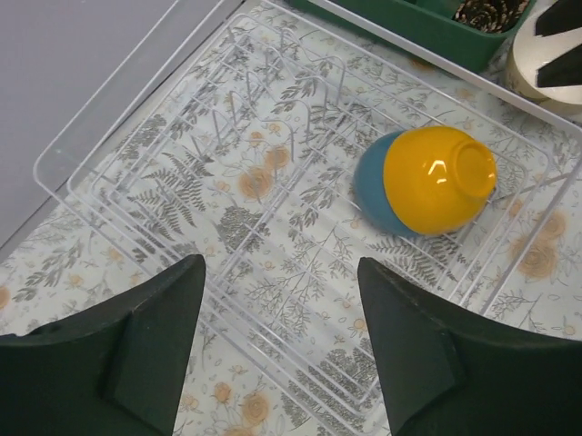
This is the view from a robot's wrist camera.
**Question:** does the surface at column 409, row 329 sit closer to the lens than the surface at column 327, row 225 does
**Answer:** Yep.

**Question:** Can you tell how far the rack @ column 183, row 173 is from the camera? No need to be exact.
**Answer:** 45 centimetres.

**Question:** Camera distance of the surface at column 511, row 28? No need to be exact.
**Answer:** 35 centimetres.

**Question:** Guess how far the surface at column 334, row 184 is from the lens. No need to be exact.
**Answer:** 42 centimetres.

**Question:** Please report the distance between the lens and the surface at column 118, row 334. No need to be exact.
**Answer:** 8 centimetres.

